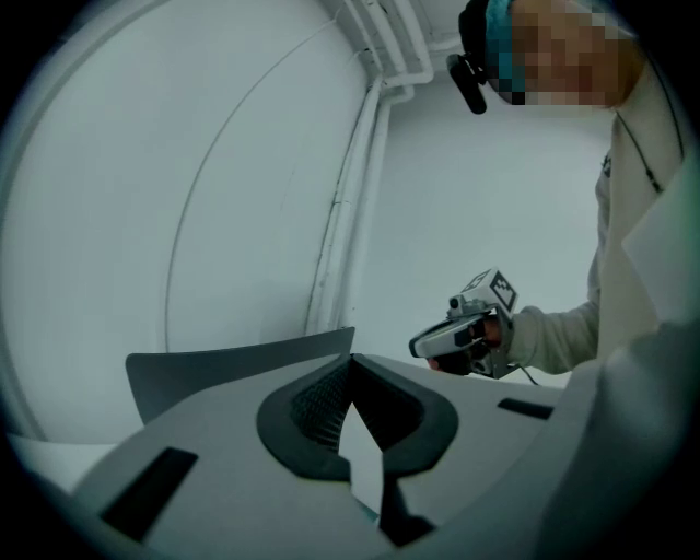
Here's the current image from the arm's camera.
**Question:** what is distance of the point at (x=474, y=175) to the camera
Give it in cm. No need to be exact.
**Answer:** About 84 cm.

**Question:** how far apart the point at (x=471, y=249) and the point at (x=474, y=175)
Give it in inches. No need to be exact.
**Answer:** Roughly 21 in.

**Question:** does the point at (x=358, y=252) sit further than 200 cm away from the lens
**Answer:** No

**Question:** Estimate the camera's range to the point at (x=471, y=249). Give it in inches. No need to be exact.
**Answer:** Around 32 in.

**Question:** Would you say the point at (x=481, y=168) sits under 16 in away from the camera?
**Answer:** No

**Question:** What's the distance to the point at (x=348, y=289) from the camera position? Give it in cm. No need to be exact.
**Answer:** The camera is 82 cm from the point at (x=348, y=289).

